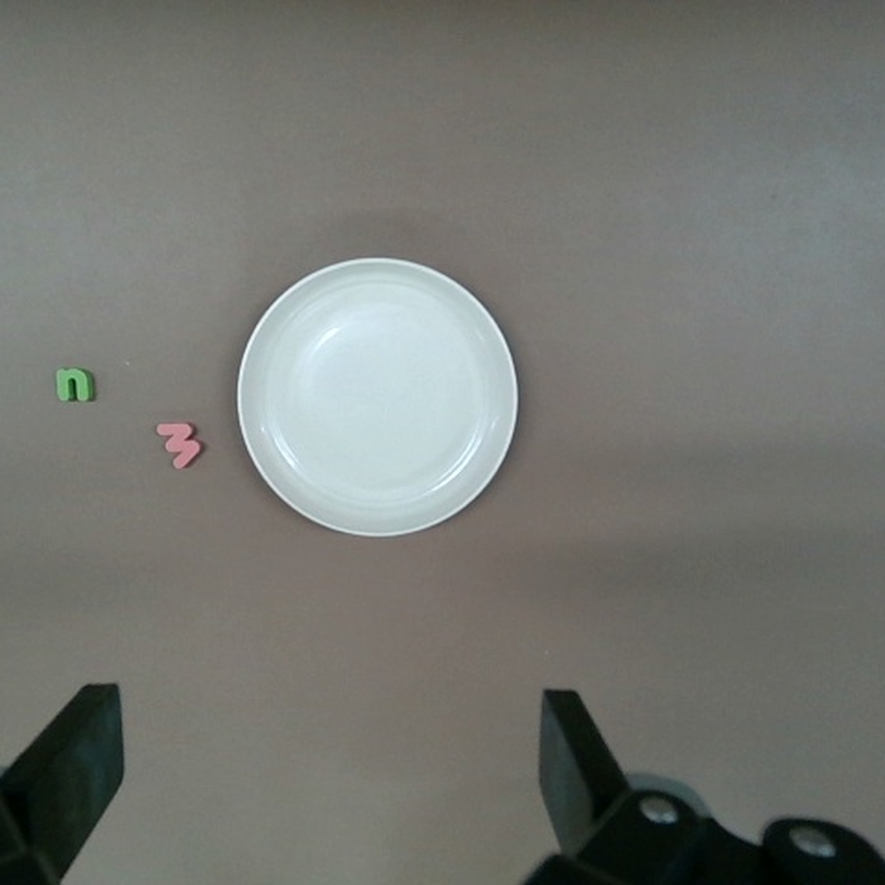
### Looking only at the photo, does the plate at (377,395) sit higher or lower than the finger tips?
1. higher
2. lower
1. higher

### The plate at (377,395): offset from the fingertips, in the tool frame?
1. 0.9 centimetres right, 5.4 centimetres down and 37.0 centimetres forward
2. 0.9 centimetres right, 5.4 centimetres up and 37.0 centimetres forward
2. 0.9 centimetres right, 5.4 centimetres up and 37.0 centimetres forward

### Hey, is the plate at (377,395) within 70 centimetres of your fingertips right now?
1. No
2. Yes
2. Yes

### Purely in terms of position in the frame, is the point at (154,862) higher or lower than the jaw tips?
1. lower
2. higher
1. lower

